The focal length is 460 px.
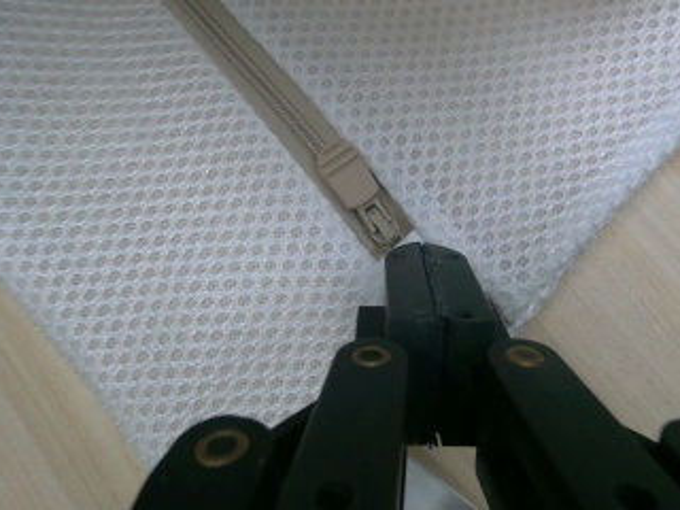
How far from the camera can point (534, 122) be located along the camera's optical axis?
4.67 inches

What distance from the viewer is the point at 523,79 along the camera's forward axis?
0.397ft

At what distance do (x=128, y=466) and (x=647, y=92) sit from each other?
16.4 cm

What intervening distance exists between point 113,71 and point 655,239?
0.499 ft

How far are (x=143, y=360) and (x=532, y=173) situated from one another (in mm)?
110

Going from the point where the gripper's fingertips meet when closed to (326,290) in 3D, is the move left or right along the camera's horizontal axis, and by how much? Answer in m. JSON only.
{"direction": "left", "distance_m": 0.022}

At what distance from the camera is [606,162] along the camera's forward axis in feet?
0.374

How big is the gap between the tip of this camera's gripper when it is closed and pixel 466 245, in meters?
0.017

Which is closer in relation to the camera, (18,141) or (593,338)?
(593,338)

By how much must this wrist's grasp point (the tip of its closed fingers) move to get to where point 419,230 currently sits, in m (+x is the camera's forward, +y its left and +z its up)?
(0.002, -0.001, 0.015)

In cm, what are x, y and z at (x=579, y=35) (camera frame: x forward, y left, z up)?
(12.1, -6.6, 6.1)

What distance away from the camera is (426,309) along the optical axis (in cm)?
7.4

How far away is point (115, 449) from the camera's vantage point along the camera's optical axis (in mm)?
118

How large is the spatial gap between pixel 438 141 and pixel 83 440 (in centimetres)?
11.7

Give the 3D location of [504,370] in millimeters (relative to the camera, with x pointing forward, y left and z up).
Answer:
(62, -23, -16)

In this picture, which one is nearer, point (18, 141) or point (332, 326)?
point (332, 326)

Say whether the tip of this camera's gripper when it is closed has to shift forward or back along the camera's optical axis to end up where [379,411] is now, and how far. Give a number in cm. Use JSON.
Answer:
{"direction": "back", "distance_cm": 5.5}

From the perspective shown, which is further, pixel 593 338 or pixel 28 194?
pixel 28 194

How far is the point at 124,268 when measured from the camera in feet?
0.409

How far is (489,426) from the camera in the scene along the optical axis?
0.067 metres

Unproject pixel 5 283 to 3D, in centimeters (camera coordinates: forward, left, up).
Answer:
(12.8, 8.7, -0.7)

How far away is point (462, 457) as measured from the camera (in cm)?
9.9

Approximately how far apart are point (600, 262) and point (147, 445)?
0.121m

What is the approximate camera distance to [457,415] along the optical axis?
0.242 ft

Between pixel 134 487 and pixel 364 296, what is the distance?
7.4 cm
